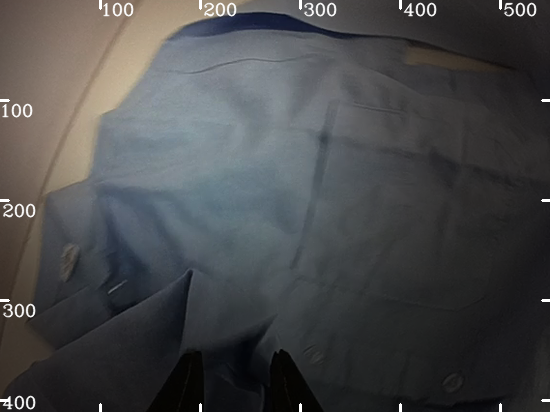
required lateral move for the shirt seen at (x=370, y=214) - Right.
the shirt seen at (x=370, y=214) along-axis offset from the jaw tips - 10.8cm.
